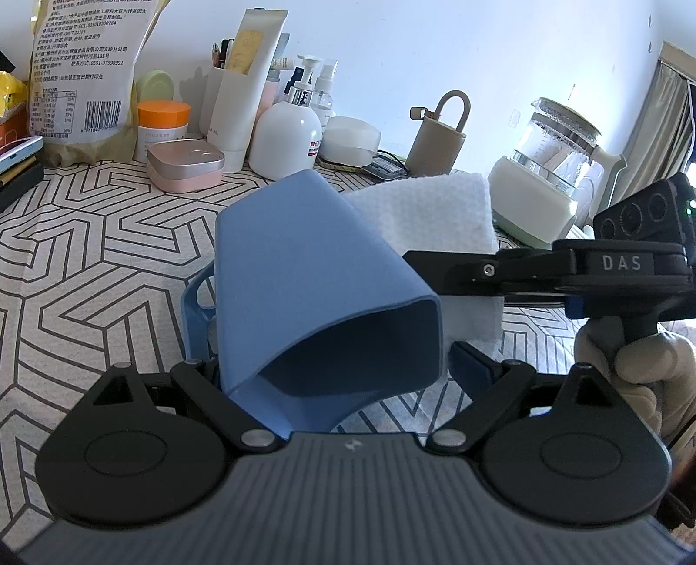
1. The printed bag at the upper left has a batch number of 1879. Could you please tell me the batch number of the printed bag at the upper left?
The batch number of the printed bag is 1879.
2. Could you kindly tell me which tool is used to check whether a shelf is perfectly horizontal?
A spirit level
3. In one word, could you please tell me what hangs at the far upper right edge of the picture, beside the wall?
Curtain
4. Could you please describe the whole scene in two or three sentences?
A black gripper holds a blue, cup-like container with a handle above a surface covered in a geometric line pattern. A second gripper marked "DAS" reaches in from the right with a white cloth beside it, and a gloved hand is visible behind it. Bottles, jars, a bag with printed text and a clear-sided kettle stand along the back near a pale wall.
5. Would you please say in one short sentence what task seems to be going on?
A blue container seems to be being wiped with a white cloth using two grippers.
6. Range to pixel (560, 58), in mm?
714 millimeters
